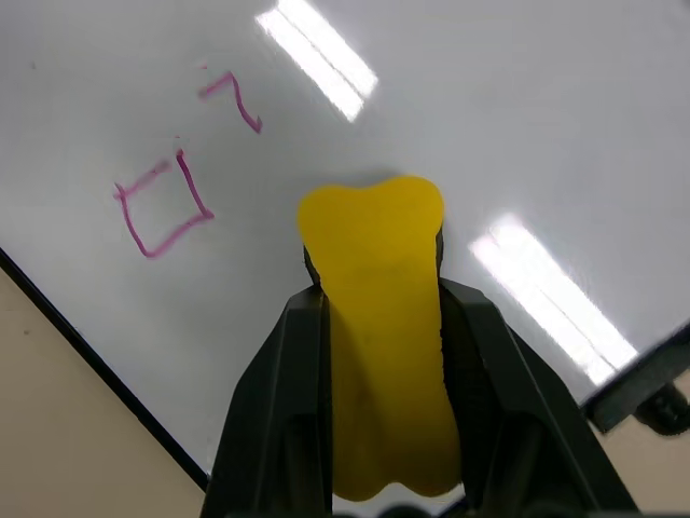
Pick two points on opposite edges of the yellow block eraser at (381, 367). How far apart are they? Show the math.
Real size ≈ 5.9 cm
Opposite edges: (368, 187), (390, 482)
Size in pixels = √((390 − 368)² + (482 − 187)²) = 296 px
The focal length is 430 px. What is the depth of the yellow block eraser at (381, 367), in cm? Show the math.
Depth = focal length × real size ÷ size in pixels = 430 × 5.9 ÷ 296 = 8.6 cm
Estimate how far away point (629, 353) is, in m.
0.112
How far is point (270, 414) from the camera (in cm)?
6.2
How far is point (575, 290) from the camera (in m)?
0.112
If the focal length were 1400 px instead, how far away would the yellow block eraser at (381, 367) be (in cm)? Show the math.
Depth = focal length × real size ÷ size in pixels = 1400 × 5.9 ÷ 296 = 27.9 cm
